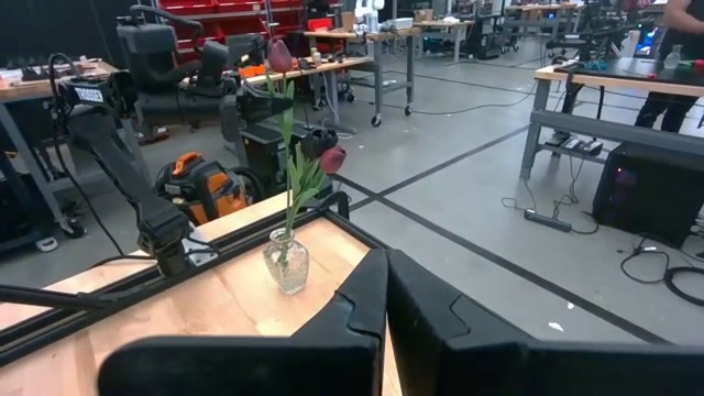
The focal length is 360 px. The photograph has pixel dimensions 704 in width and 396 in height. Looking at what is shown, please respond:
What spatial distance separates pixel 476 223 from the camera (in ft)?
7.76

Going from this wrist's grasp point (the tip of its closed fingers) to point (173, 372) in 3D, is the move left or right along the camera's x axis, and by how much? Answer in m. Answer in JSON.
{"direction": "left", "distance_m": 0.028}

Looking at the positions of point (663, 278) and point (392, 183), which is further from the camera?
point (392, 183)

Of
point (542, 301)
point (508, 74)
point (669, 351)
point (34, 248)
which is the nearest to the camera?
point (669, 351)

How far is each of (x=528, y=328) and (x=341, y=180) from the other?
182.3 cm

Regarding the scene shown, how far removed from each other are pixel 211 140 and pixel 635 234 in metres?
3.74

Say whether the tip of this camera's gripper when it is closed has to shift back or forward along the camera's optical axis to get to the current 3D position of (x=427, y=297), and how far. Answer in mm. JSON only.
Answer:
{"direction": "back", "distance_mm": 36}

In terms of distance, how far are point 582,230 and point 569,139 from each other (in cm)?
90.5

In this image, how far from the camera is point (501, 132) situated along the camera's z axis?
3767mm

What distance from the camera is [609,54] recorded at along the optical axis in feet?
8.90

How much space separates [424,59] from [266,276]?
7282 mm

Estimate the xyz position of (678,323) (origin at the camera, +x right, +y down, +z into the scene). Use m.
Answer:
(1.471, 0.560, 1.596)

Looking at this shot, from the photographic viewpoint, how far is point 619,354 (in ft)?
0.11

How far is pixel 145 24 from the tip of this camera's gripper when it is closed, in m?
0.52

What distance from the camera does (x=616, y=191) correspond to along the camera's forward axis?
215.3 centimetres

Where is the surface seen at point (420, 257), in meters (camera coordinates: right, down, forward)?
(0.395, 0.338, 2.090)

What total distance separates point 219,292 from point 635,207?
2.41 metres

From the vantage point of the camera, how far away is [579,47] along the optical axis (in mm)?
2562

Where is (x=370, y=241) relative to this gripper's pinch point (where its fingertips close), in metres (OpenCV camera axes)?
(0.027, 0.075, 0.703)

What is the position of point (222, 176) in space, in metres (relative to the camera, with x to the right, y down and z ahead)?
(-0.745, -0.136, 2.017)

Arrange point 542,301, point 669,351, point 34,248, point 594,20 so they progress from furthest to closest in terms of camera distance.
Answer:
point 594,20 → point 34,248 → point 542,301 → point 669,351

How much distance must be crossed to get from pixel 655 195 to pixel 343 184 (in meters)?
2.04

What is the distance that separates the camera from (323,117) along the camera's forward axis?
173.63 inches

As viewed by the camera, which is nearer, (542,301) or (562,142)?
(542,301)

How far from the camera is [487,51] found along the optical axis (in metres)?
6.65

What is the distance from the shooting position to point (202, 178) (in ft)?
6.22

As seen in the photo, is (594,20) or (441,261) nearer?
(441,261)
